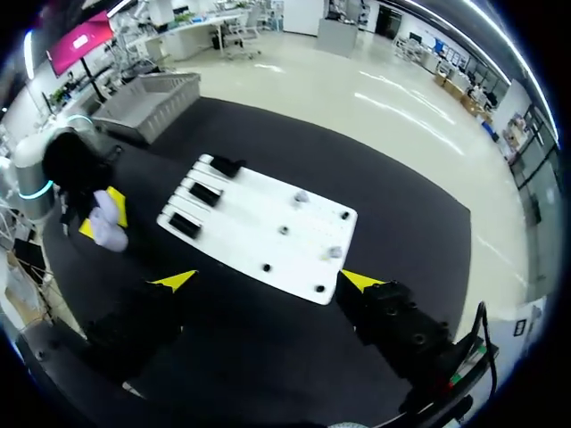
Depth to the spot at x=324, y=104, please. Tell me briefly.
The z-distance from the camera to the spot at x=324, y=104 is 167.9 centimeters.

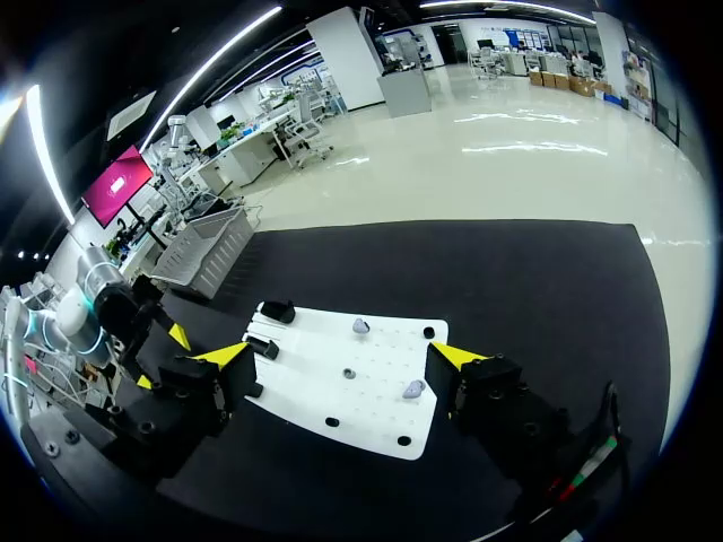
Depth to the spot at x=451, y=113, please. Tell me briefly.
The z-distance from the camera to the spot at x=451, y=113 is 272.5 centimeters.

